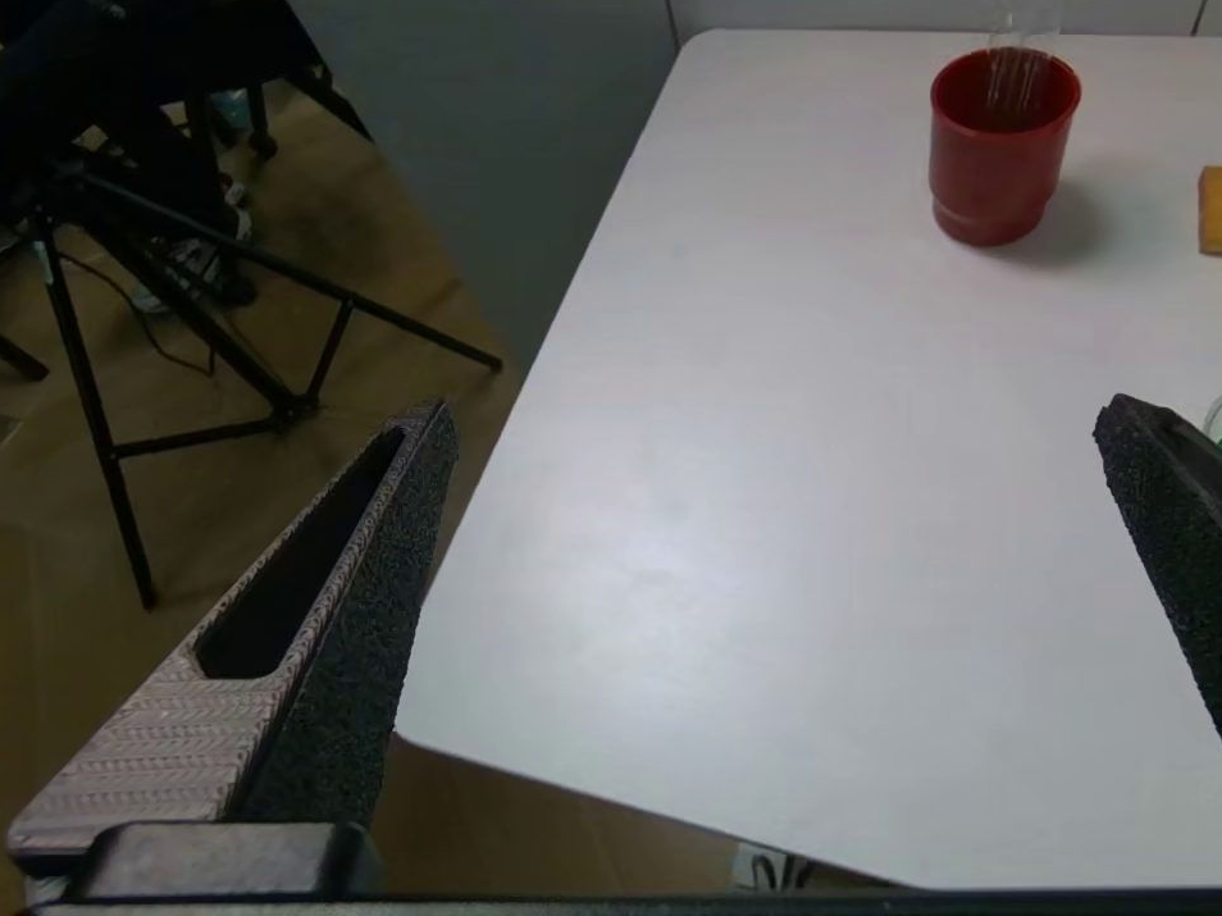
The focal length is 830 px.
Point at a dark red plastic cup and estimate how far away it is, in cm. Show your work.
Position in the image: (1003, 144)
Opposite edges: (932, 127), (1062, 162)
Span in the image = sqrt((1062 - 932)^2 + (162 - 127)^2) = 135 px
Physical span: about 7.7 cm
Depth = focal length * physical span / span in the image = 830 * 7.7 / 135 = 47.3 cm
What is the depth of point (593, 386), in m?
0.522
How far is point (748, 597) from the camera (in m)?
0.433
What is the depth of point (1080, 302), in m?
0.491
